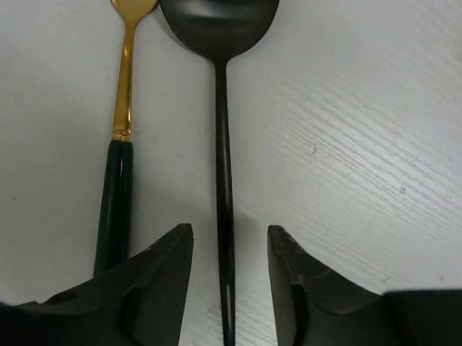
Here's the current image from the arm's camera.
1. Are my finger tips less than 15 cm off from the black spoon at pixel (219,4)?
yes
